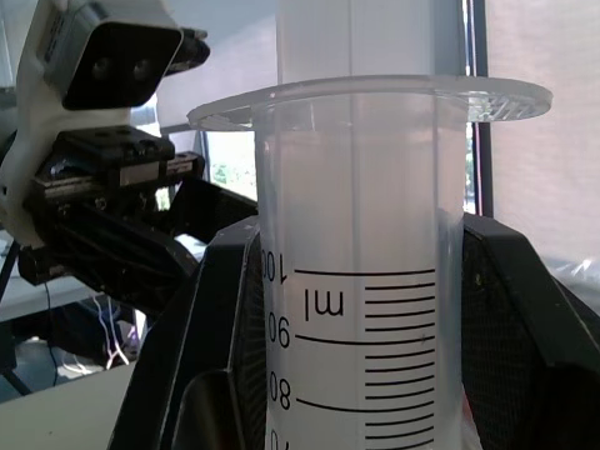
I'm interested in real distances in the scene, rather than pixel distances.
[request] Pixel (299, 129) from pixel (359, 389), distance? Round it.
[reply] about 4 cm
[request] From the viewpoint of this shot, is pixel (425, 326) under 3.5 cm away? (Y/N)
[reply] N
[request] Let me know whether pixel (473, 238) is farther from the camera than 3.5 cm. (Y/N)
[reply] Y
[request] Is pixel (359, 389) in excess of 5 cm from the lens? (Y/N)
[reply] Y
